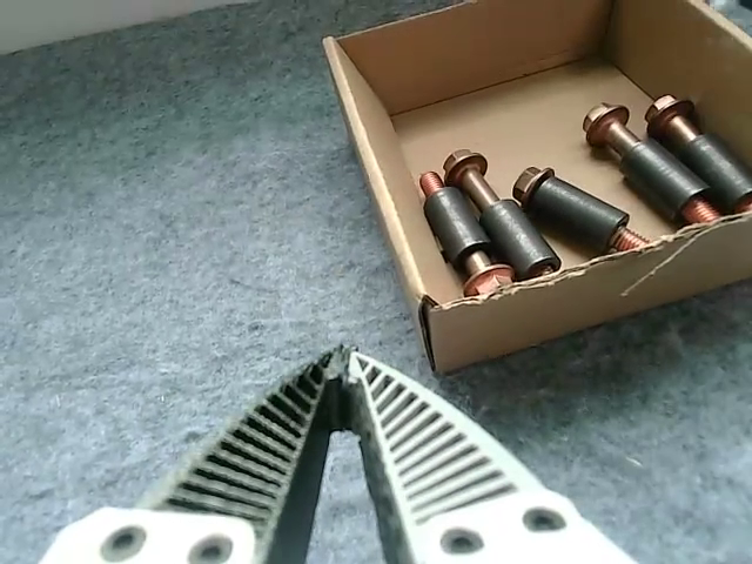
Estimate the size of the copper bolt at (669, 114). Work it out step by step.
True span ~ 2.3 cm
Opposite edges: (665, 95), (677, 145)
Span in the image = sqrt((677 - 665)**2 + (145 - 95)**2) = 51 px
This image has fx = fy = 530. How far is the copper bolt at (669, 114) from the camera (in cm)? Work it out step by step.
Depth = focal length * true span / span in the image = 530 * 2.3 / 51 = 23.9 cm
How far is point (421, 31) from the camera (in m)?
0.249
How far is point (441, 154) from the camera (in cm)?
25.9
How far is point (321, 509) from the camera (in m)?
0.174
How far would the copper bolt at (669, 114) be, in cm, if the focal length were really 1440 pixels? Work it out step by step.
Depth = focal length * true span / span in the image = 1440 * 2.3 / 51 = 64.9 cm
